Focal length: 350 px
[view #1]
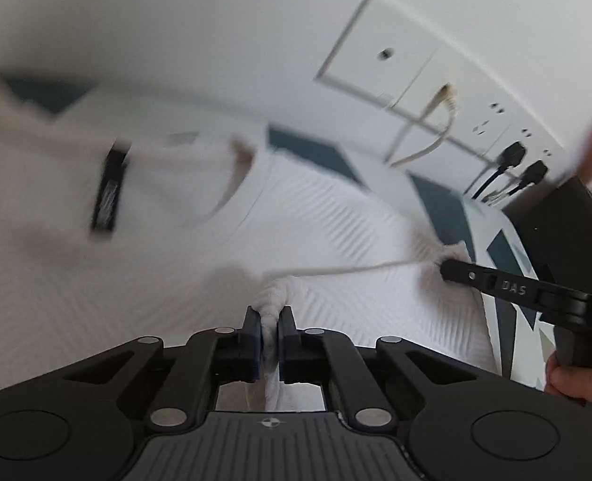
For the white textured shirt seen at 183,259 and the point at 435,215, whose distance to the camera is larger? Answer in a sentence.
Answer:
Of the white textured shirt seen at 183,259 and the point at 435,215, the more distant from the viewpoint is the point at 435,215.
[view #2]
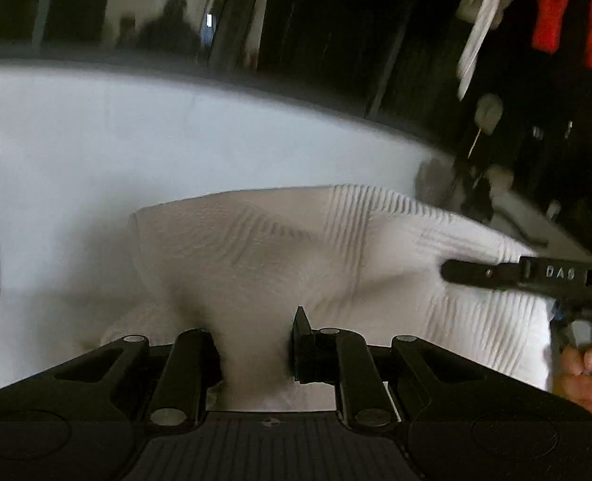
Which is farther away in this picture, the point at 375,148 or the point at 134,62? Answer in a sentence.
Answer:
Seen from the camera, of the point at 375,148 and the point at 134,62 the further one is the point at 375,148.
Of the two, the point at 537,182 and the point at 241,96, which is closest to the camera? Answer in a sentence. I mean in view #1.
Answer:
Between the point at 537,182 and the point at 241,96, the one that comes first in depth is the point at 241,96.
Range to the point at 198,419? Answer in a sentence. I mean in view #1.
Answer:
The point at 198,419 lies at roughly 6.0 centimeters from the camera.
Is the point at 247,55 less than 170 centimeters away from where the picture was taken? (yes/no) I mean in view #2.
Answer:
yes
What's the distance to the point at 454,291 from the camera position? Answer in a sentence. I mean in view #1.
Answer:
The range from the camera to the point at 454,291 is 29.2 centimeters.
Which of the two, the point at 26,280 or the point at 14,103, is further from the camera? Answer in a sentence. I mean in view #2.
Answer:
Seen from the camera, of the point at 26,280 and the point at 14,103 the further one is the point at 26,280.
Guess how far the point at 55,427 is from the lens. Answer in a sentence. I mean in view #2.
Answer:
The depth at the point at 55,427 is 4.8 centimeters.
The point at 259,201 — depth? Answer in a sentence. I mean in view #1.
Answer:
Looking through the camera, the point at 259,201 is about 24.6 centimeters away.
